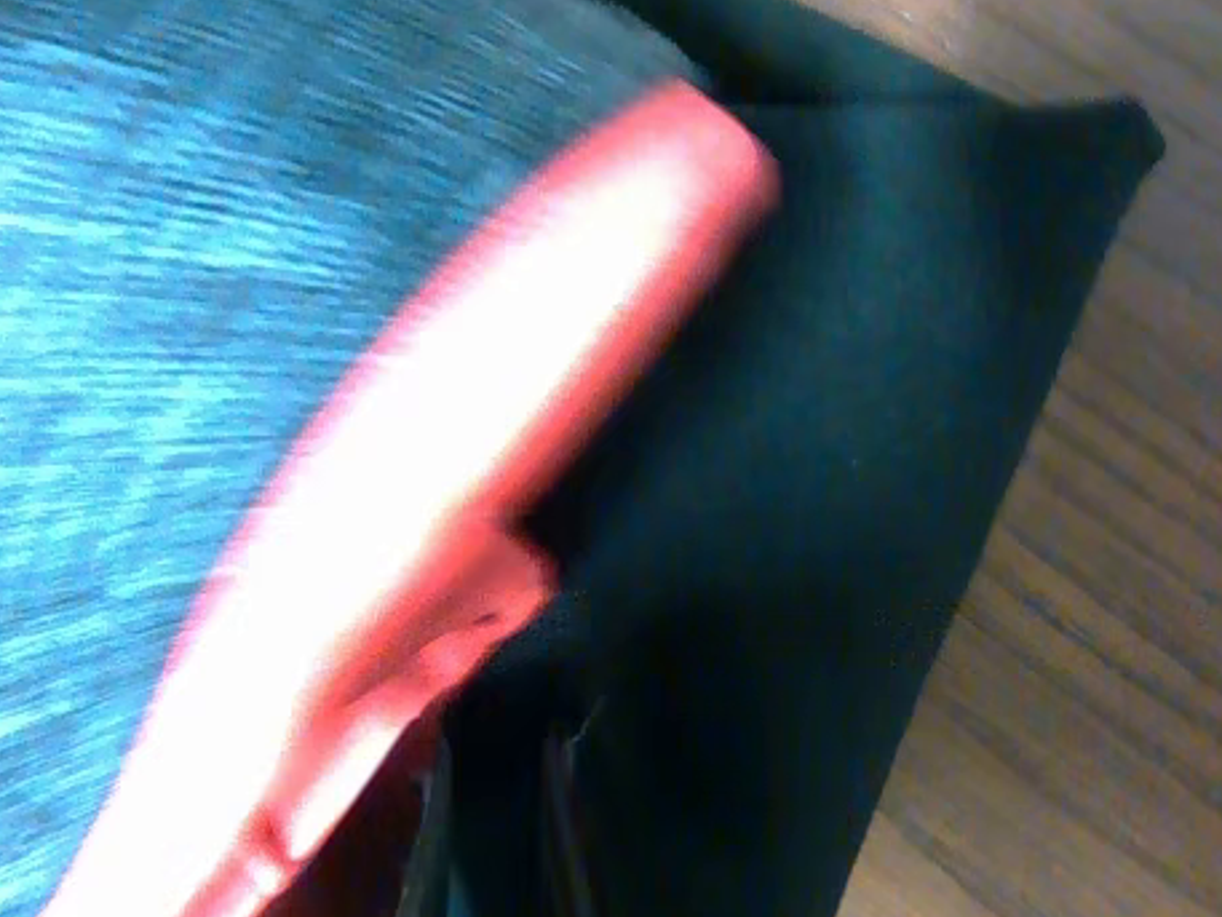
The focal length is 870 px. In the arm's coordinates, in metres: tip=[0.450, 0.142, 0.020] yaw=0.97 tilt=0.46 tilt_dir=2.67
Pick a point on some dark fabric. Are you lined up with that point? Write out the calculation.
Dark fabric: at (763, 525)
Spot straight below the gripper: (507, 732)
Error right in the image ~ 0.035 m
Error up in the image ~ 0.028 m
Image right, in the arm's axes = (cos(yaw), sin(yaw)) = (cos(0.97), sin(0.97)) = (0.565, 0.825)
Image up, in the arm's axes = (-sin(yaw), cos(yaw)) = (-0.825, 0.565)
Move = error right * image right + error up * image up = 0.035 * (0.565, 0.825) + 0.028 * (-0.825, 0.565) = (-0.003, 0.045) m
New position = tip + move = (0.450, 0.142) + (-0.003, 0.045) = (0.447, 0.187) m
Length of the move = sqrt((-0.003)**2 + 0.045**2) = 0.045 m
Lined up (within 0.02 m)? 0.045 >= 0.02, so no
